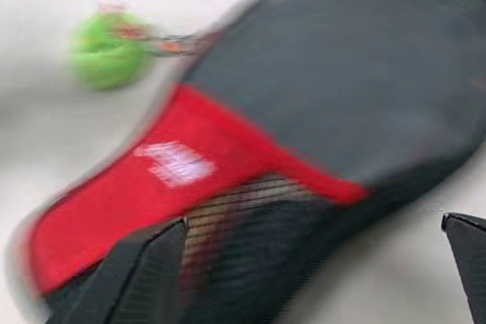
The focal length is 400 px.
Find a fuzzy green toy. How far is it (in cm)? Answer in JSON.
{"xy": [109, 58], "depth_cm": 26.0}
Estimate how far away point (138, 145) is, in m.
0.203
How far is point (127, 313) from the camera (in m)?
0.067
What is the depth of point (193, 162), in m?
0.188
